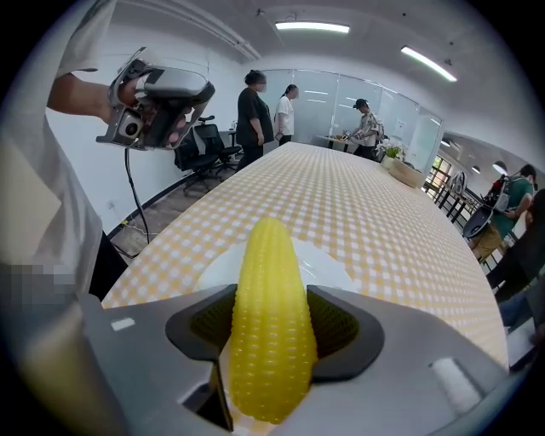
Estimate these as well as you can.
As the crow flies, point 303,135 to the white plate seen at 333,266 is 363.2 cm.
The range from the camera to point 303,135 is 290.9 cm.
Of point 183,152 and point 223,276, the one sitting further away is point 183,152.
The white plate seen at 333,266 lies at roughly 13.1 cm from the camera.
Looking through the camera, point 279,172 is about 34.4 cm away.
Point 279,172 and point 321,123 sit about 337.1 cm from each other.
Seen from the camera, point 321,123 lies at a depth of 257.9 cm.
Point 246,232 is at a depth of 17.1 cm.
